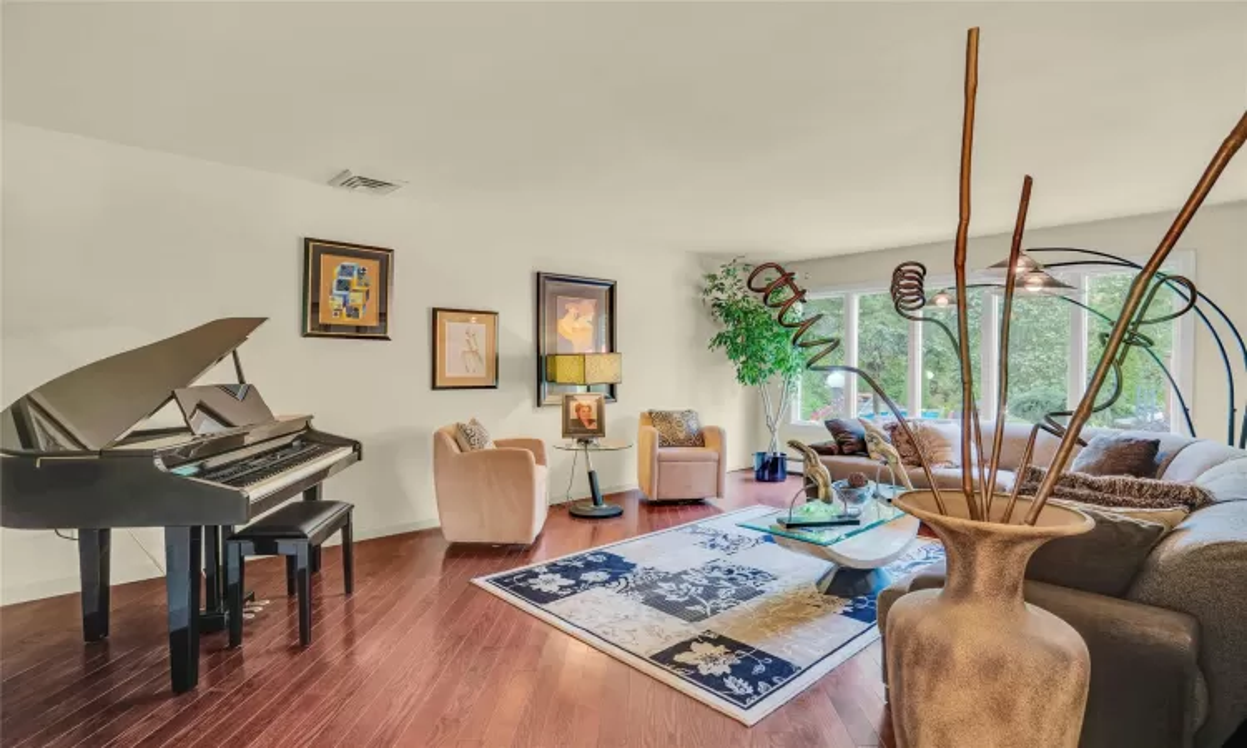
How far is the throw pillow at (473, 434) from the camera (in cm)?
441.8
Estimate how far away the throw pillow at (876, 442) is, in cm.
321.7
